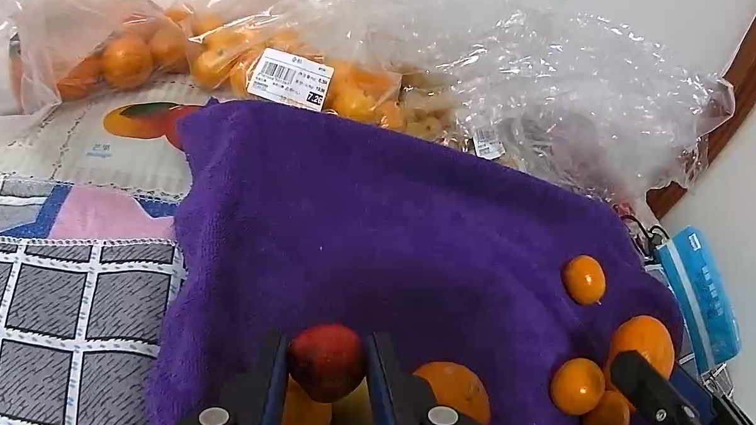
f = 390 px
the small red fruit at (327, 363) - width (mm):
23
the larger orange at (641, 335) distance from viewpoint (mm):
133
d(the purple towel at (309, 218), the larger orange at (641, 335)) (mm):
181
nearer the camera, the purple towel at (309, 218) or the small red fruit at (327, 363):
small red fruit
